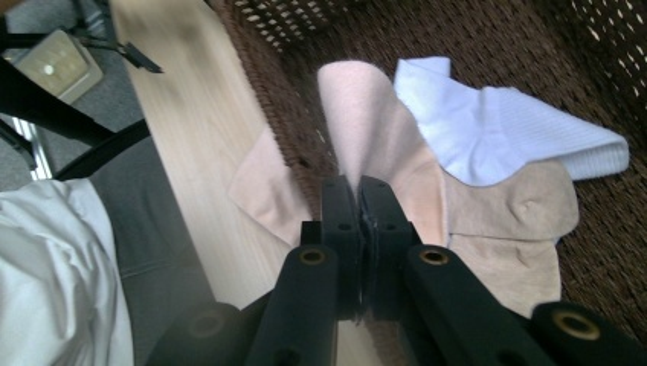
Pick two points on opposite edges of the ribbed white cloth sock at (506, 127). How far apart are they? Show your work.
Actual span ≈ 8.2 cm
Edge pixels: (481, 185), (522, 93)
Span in the image = √((522 − 481)² + (185 − 93)²) = 101 px
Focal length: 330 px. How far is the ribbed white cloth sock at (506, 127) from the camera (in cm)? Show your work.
Distance from the camera = focal length × actual span ÷ span in the image = 330 × 8.2 ÷ 101 = 26.8 cm
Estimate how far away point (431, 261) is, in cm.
7.0
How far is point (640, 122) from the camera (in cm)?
26.4
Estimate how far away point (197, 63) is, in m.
0.382
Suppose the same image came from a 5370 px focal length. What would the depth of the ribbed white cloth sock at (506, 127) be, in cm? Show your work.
Distance from the camera = focal length × actual span ÷ span in the image = 5370 × 8.2 ÷ 101 = 436.0 cm
